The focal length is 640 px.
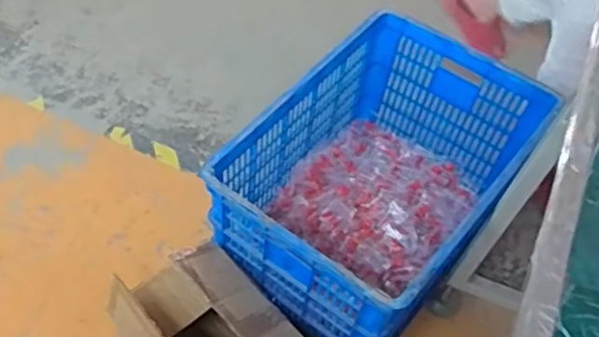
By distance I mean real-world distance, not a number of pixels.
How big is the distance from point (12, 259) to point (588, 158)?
4.074 feet

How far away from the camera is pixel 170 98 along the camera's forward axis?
1796 millimetres

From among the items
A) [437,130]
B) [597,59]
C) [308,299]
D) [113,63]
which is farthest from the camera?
[113,63]

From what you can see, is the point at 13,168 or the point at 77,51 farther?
the point at 77,51

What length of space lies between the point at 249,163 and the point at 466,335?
567 mm

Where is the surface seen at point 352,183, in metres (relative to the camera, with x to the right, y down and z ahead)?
(0.119, 0.039, 1.502)

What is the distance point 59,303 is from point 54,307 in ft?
0.043

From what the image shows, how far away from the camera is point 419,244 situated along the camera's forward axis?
142.0 centimetres

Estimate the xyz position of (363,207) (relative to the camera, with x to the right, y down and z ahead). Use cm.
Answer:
(14.2, 9.1, 146.6)

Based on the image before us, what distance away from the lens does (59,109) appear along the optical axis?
174.5 centimetres

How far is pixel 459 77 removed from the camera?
1498 millimetres

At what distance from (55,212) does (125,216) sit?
0.574ft

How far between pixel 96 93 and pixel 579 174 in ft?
4.677

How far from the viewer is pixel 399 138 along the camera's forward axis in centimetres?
168.2

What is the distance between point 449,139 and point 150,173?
2.458 feet

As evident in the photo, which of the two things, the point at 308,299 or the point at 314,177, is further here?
the point at 314,177

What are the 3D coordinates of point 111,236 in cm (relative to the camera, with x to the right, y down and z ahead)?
(-45.8, 16.5, 150.1)

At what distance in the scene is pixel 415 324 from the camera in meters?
1.423

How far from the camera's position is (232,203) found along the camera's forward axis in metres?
1.138

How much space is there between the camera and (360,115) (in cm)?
171.2

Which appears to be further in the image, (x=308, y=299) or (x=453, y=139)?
(x=453, y=139)

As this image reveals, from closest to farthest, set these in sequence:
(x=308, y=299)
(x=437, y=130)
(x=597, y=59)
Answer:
(x=597, y=59) < (x=308, y=299) < (x=437, y=130)

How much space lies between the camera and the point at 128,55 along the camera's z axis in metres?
1.897
